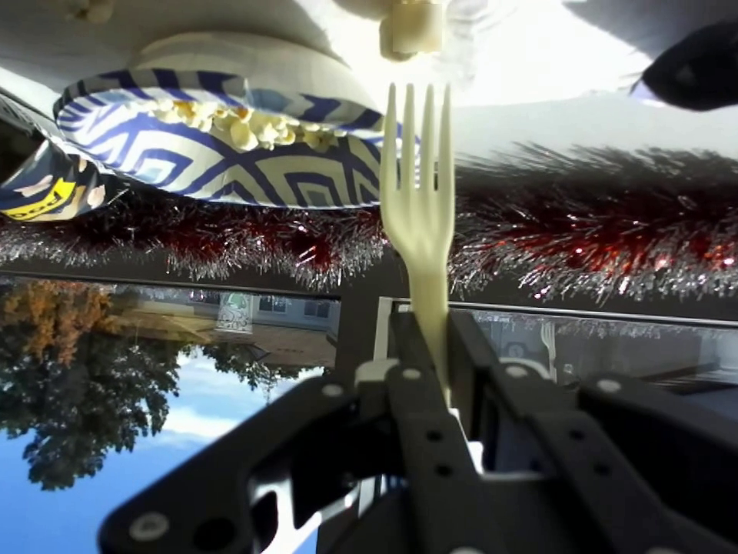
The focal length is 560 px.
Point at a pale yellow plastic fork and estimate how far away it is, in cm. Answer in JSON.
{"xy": [423, 208], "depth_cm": 16.7}
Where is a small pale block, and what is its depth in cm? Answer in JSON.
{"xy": [417, 30], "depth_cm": 16.8}
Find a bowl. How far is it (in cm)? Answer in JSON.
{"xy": [267, 66], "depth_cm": 17.6}
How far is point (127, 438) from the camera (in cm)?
167.8
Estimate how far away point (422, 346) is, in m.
0.14
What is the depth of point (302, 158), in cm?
26.8
